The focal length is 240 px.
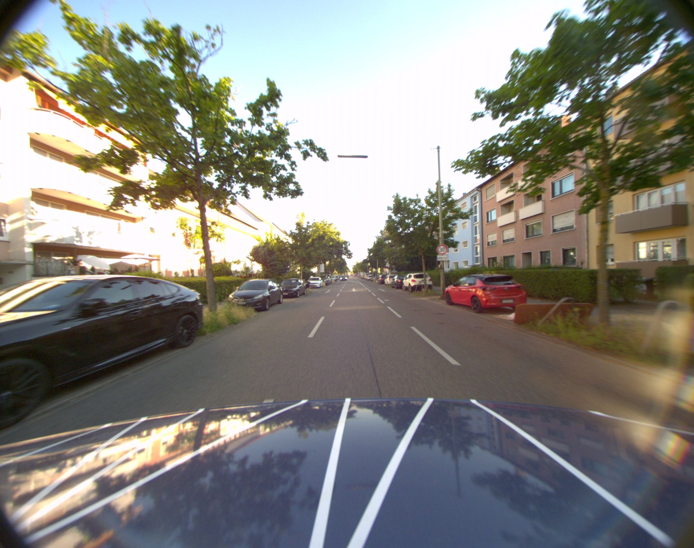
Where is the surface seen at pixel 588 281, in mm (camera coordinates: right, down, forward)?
(9098, 187, 9252)

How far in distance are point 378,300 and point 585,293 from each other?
939 cm

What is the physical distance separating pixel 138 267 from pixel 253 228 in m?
26.0

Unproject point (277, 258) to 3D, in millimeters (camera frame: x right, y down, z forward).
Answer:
(-8221, -2110, 28395)

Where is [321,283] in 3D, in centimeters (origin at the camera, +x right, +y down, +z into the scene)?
(-355, 94, 3266)

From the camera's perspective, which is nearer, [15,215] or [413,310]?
[413,310]

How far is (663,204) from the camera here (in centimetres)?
1300

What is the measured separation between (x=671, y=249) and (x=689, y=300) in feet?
32.2

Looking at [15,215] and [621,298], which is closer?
[621,298]

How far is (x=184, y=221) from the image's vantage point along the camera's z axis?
2333 cm

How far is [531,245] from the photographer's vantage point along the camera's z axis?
2236 centimetres

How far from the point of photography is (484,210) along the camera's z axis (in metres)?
29.9

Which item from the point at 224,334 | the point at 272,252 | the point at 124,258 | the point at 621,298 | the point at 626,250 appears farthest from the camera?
the point at 272,252

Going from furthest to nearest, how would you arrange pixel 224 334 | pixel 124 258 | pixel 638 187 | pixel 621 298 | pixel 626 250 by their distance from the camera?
pixel 124 258, pixel 626 250, pixel 621 298, pixel 224 334, pixel 638 187

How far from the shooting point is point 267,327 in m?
8.15

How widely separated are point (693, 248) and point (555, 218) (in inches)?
345

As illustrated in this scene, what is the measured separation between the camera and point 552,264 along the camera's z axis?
1766cm

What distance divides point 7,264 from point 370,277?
58.4 meters

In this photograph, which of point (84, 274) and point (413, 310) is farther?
point (84, 274)

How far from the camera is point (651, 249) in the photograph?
13909 mm

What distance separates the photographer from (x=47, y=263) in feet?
43.5

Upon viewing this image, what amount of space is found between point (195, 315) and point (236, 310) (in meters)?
4.36

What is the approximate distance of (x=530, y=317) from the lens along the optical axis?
21.3 ft
